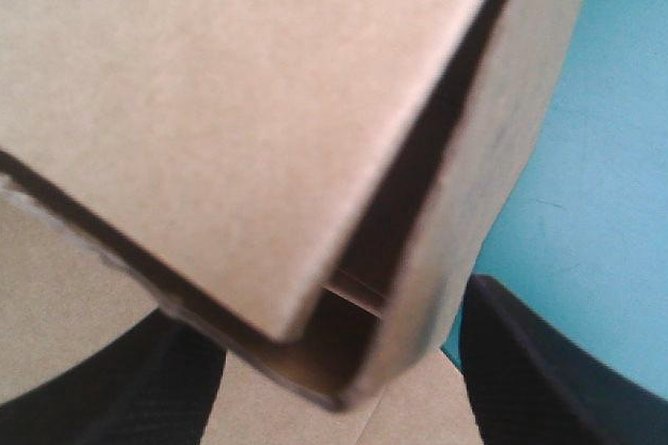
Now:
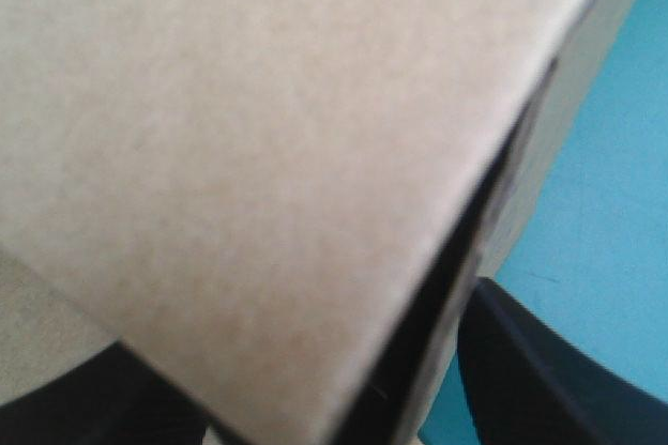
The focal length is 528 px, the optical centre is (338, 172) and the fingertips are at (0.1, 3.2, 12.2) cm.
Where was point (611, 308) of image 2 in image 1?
[613, 229]
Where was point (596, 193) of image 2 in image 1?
[599, 123]
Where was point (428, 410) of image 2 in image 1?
[447, 329]
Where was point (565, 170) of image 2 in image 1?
[569, 102]
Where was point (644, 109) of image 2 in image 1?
[648, 41]
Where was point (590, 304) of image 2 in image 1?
[593, 226]
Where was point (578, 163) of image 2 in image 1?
[582, 94]
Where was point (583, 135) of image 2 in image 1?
[587, 66]
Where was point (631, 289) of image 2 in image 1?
[632, 212]
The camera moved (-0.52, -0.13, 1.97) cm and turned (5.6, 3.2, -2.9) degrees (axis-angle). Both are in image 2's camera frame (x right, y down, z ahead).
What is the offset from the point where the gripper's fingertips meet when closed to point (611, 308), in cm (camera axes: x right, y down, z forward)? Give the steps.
Match in image 1: (613, 229)
Lens distortion: small
With the camera's turn undone = (613, 229) rotated by (-5.6, -3.2, 2.9) degrees = (576, 293)
Parallax in x = 576 − 611 = -35 px
Pixels from centre = 576 − 338 = 238 px
Depth = (focal length × move right − pixels from centre × move ahead) / parallax = (528 × (-0.52) − 238 × 1.97) / (-35) = (-274.56 − 468.86) / (-35) = -743.42 / (-35) = 21.2 cm
Right of the camera = (x − centre x) × depth / focal length = (611 − 338) × 21.2 / 528 = 11.0 cm
Down from the camera = (y − centre y) × depth / focal length = (308 − 172) × 21.2 / 528 = 5.5 cm
From the fingertips = (right, down, depth) − fingertips = (11.0, 5.5, 21.2) − (0.1, 3.2, 12.2) = (10.9, 2.3, 9.0) cm
If I closed now, would that point be between the fingertips? no
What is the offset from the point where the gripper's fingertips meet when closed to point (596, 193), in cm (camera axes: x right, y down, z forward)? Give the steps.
Match in image 1: (599, 123)
Lens distortion: small
With the camera's turn undone = (599, 123) rotated by (-5.6, -3.2, 2.9) degrees = (563, 187)
Parallax in x = 563 − 596 = -33 px
Pixels from centre = 563 − 338 = 225 px
Depth = (focal length × move right − pixels from centre × move ahead) / parallax = (528 × (-0.52) − 225 × 1.97) / (-33) = (-274.56 − 443.25) / (-33) = -717.81 / (-33) = 21.8 cm
Right of the camera = (x − centre x) × depth / focal length = (596 − 338) × 21.8 / 528 = 10.7 cm
Down from the camera = (y − centre y) × depth / focal length = (193 − 172) × 21.8 / 528 = 0.9 cm
From the fingertips = (right, down, depth) − fingertips = (10.7, 0.9, 21.8) − (0.1, 3.2, 12.2) = (10.6, -2.3, 9.6) cm
If I closed now, would that point be between the fingertips? no
